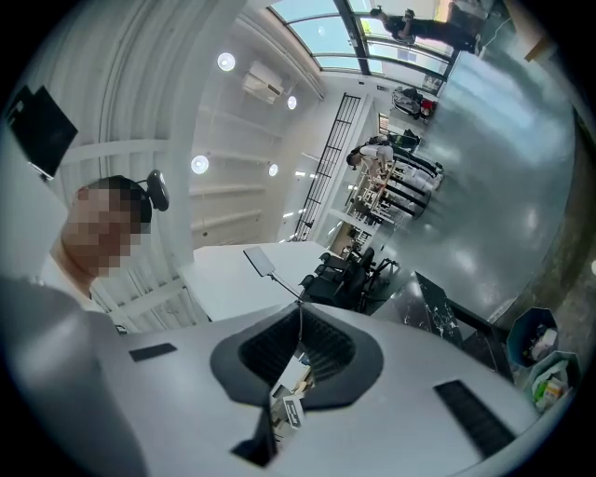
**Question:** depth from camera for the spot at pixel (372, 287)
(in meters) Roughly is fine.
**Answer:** 2.30 meters

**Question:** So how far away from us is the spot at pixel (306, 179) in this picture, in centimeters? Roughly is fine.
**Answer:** 679 centimeters

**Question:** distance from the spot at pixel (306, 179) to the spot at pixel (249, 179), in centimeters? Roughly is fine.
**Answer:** 280 centimeters

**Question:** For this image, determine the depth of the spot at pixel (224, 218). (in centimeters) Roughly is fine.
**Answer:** 603 centimeters

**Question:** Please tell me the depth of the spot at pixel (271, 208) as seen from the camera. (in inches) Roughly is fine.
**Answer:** 284 inches

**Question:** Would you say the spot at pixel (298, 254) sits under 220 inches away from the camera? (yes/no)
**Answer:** Yes

